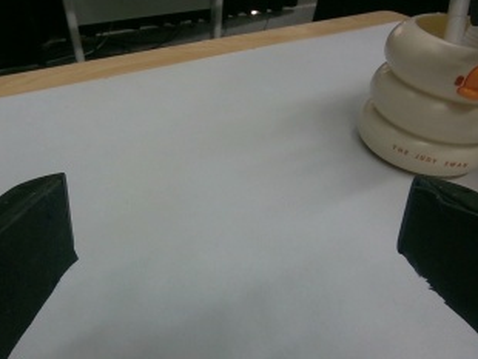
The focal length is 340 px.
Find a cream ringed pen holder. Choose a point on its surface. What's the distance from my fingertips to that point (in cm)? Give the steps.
Where the fingertips would meet: at (232, 196), depth ≈ 11.4 cm
Cream ringed pen holder: at (449, 88), depth ≈ 21.3 cm
Ahead = object depth - fingertip depth = 21.3 - 11.4 = 9.9 cm
Right of the fingertips ≈ 14.8 cm
Down from the fingertips ≈ -6.3 cm
Distance = √(ahead² + right² + down²) = √(9.9² + 14.8² + (-6.3)²) = 18.9 cm
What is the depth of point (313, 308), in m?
0.183
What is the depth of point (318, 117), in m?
0.325
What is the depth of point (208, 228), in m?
0.222
